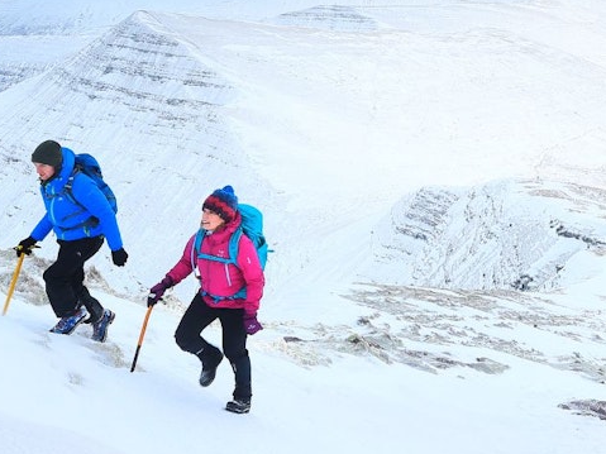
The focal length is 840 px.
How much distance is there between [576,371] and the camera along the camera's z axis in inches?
567

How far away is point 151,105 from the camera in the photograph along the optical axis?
3199 inches

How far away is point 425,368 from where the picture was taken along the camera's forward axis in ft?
44.8

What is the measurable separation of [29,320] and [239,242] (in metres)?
2.60

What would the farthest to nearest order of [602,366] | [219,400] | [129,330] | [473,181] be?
[473,181] > [602,366] > [129,330] > [219,400]

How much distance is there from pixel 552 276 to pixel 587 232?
4877 mm

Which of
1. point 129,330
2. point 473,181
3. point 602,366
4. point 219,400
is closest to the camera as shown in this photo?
point 219,400

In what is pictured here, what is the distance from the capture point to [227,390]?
9379 millimetres

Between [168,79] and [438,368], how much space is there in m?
71.9

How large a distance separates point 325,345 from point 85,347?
215 inches

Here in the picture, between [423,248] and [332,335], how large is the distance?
91.6 feet

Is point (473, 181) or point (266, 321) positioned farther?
point (473, 181)

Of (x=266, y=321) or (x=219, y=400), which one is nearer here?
(x=219, y=400)

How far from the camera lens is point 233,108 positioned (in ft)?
245

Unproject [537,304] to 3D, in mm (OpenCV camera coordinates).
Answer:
(5968, 2017, 21187)

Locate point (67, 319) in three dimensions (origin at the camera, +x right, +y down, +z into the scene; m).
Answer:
(-2.24, 0.87, 9.33)

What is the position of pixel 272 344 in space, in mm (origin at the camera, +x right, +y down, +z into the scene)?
(-347, 1664, 12851)

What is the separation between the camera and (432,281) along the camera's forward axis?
128 feet

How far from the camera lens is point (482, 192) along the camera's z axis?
4307 cm

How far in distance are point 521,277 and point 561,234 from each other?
2.88 metres

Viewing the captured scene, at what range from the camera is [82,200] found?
888 cm

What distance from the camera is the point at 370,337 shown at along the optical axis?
15421 millimetres
